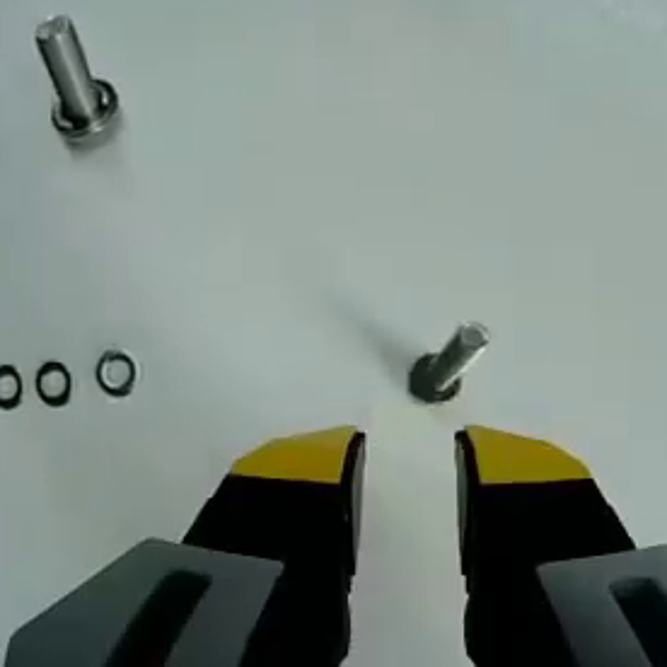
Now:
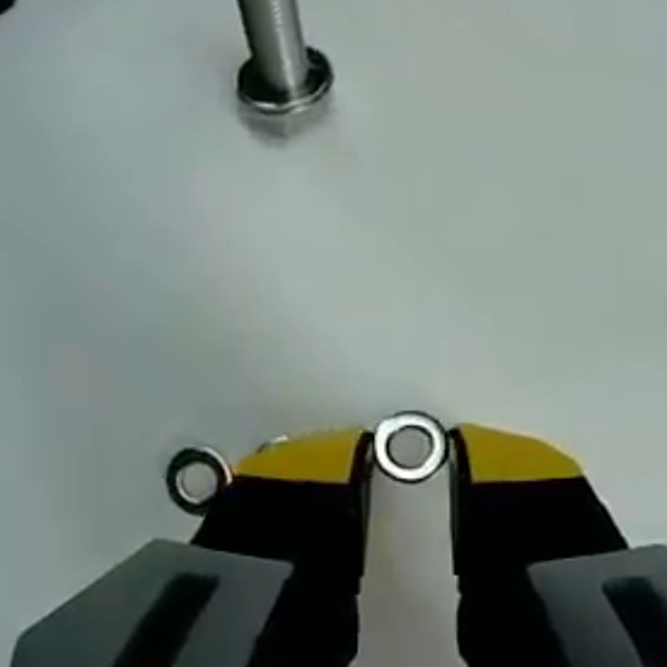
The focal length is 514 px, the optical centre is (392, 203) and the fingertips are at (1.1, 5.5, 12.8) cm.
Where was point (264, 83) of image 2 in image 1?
[69, 111]
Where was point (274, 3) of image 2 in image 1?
[66, 59]
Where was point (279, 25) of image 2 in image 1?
[72, 73]
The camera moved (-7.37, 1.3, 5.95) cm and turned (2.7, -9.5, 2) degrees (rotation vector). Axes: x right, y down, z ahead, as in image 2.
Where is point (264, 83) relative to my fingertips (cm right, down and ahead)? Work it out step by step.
Match in image 1: (69, 111)
Lens distortion: too large to triangulate
Depth ≈ 17.3 cm
Right of the camera ≈ -4.5 cm
Down from the camera ≈ -4.2 cm
Offset = (right, down, depth) − fingertips = (-4.5, -4.2, 17.3) − (1.1, 5.5, 12.8) = (-5.6, -9.7, 4.5) cm
If I closed now, would that point be between the fingertips? no
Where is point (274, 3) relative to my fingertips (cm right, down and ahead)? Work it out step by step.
Match in image 1: (66, 59)
Lens distortion: too large to triangulate
Depth ≈ 14.6 cm
Right of the camera ≈ -3.6 cm
Down from the camera ≈ -6.1 cm
Offset = (right, down, depth) − fingertips = (-3.6, -6.1, 14.6) − (1.1, 5.5, 12.8) = (-4.7, -11.6, 1.8) cm
If I closed now, would that point be between the fingertips? no
